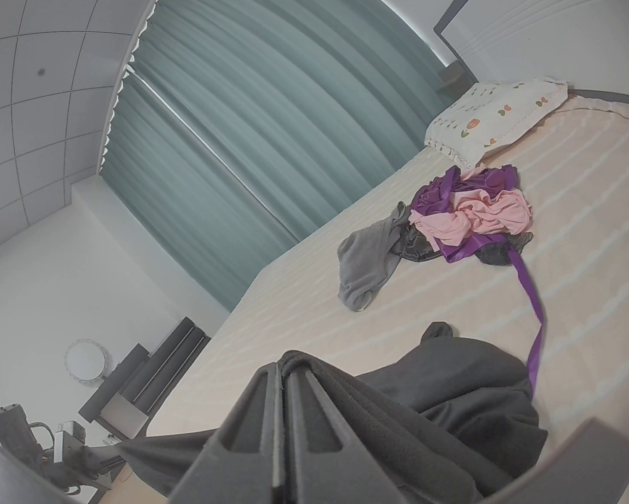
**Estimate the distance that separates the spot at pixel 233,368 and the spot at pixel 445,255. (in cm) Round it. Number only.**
76

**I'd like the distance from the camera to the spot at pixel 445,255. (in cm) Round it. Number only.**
45

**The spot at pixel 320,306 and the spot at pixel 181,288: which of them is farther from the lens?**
spot at pixel 181,288

